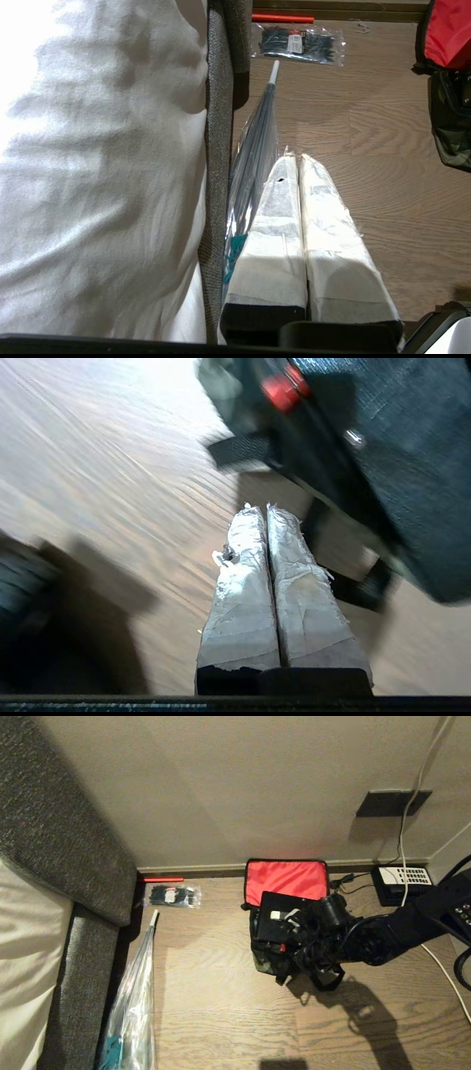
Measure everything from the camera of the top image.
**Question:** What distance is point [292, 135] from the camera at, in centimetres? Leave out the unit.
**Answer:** 74.2

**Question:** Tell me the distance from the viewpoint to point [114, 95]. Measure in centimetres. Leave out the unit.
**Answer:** 18.5

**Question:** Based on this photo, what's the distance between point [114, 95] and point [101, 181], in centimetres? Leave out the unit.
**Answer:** 4.8

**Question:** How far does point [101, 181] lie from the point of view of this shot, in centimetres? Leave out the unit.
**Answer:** 17.4

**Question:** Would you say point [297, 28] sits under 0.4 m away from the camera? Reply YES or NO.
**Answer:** NO

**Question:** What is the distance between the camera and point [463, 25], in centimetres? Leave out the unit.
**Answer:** 71.1

